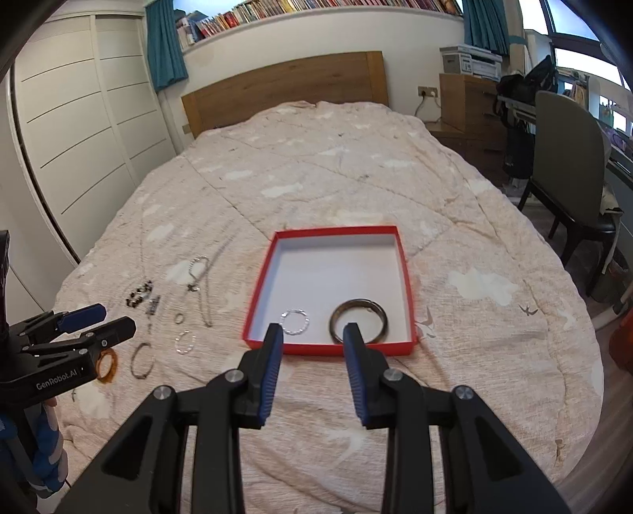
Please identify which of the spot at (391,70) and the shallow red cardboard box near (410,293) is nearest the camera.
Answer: The shallow red cardboard box near (410,293).
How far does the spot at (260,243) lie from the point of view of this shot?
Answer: Approx. 18.0 inches.
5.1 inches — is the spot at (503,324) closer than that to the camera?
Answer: No.
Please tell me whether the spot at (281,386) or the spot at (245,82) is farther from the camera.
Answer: The spot at (245,82).
